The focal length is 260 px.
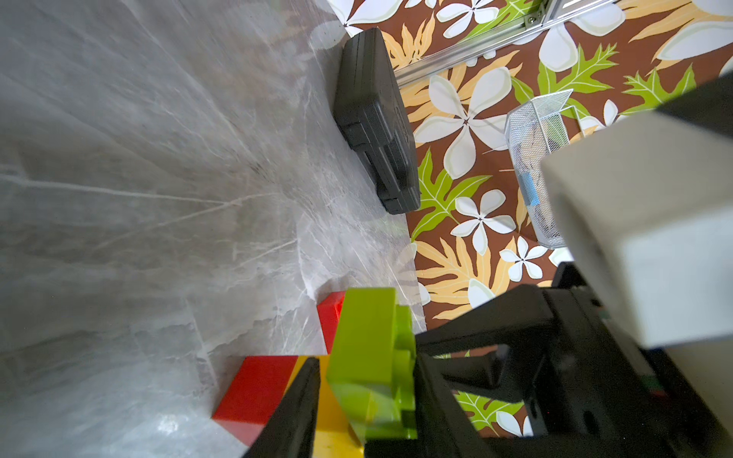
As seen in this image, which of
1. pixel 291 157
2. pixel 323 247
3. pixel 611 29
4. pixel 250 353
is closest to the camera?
pixel 250 353

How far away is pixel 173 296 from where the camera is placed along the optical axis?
122 mm

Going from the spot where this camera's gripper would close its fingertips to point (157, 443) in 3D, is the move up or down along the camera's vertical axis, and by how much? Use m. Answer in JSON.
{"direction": "down", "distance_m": 0.034}

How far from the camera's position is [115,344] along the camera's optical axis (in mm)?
100

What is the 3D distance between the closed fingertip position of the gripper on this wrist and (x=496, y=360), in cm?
7.5

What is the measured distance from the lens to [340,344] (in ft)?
0.264

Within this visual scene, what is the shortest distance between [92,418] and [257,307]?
82 mm

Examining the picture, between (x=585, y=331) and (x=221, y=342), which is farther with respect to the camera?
(x=221, y=342)

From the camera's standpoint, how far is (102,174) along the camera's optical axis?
4.14 inches

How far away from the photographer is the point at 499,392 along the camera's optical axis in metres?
0.131

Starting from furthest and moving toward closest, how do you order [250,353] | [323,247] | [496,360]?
[323,247]
[250,353]
[496,360]

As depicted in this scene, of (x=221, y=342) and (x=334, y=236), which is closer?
(x=221, y=342)

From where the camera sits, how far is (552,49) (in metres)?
0.579

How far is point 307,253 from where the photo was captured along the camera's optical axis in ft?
0.750

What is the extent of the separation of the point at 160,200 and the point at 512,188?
668 millimetres

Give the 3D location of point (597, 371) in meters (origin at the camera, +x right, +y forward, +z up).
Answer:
(0.075, 0.083, -0.044)

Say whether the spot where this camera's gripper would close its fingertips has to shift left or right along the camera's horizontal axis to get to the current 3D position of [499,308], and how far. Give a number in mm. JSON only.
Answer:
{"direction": "right", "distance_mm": 58}

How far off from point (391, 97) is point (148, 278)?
37.0cm

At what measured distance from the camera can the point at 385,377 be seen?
7.2 centimetres

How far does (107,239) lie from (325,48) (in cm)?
34.7

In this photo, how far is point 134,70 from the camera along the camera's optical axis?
12.3cm

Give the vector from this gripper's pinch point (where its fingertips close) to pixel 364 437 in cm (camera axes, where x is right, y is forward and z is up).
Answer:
(0.0, 0.0, -2.3)

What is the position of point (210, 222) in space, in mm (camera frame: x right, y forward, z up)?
(-88, 147, 2)

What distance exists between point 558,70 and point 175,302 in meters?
0.783

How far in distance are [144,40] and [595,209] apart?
194 mm

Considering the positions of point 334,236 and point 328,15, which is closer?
point 334,236

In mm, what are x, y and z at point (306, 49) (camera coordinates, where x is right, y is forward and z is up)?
(-67, 297, 192)
